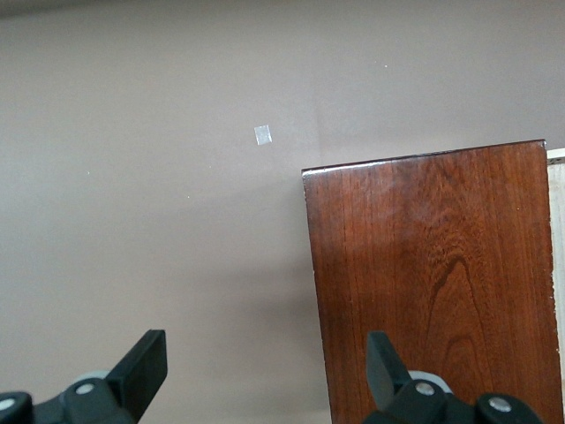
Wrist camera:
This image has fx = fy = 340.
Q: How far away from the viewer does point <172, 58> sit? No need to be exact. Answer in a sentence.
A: From the viewpoint of this photo, point <172, 58> is 569 mm away.
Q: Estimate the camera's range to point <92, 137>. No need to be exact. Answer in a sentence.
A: Point <92, 137> appears at a camera distance of 588 mm.
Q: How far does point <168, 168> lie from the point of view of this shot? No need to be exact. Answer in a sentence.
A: The distance from the camera to point <168, 168> is 585 mm.
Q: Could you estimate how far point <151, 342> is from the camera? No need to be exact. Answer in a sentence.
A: The camera's distance to point <151, 342> comes out to 139 mm.
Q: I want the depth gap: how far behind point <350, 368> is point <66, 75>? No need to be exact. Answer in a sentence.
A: Compared with point <350, 368>, point <66, 75> is farther from the lens by 198 mm.
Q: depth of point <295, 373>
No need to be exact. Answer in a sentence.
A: Point <295, 373> sits 601 mm from the camera.
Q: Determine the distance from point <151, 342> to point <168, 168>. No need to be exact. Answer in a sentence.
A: Measured point to point, point <151, 342> and point <168, 168> are 487 mm apart.
